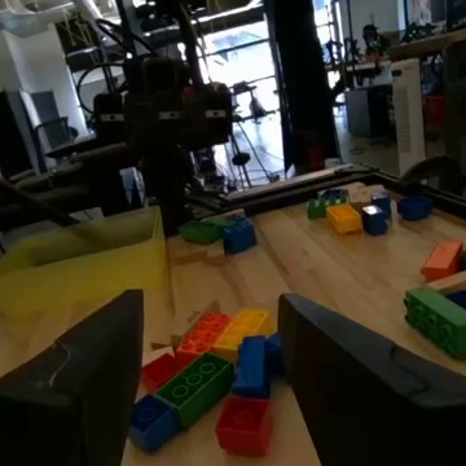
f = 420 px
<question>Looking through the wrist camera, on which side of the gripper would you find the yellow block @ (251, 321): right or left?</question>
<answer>right</answer>
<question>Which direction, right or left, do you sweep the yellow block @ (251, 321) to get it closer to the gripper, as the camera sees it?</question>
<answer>left</answer>
